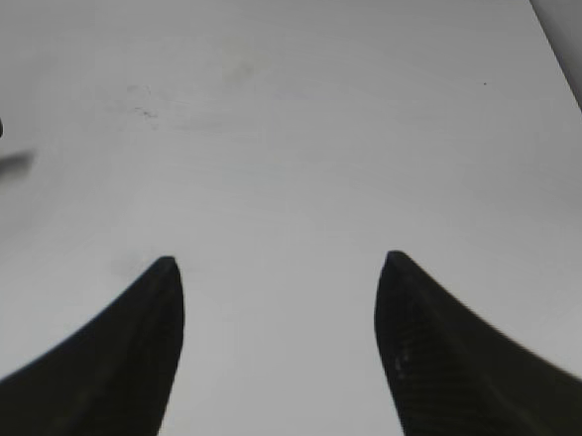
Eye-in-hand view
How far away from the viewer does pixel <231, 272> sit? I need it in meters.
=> around 0.35 m
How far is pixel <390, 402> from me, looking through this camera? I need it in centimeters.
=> around 30 cm
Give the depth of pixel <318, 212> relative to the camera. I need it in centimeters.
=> around 38 cm
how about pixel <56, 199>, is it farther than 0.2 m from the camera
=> yes
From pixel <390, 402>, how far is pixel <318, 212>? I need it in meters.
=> around 0.14 m
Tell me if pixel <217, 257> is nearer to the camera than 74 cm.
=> yes
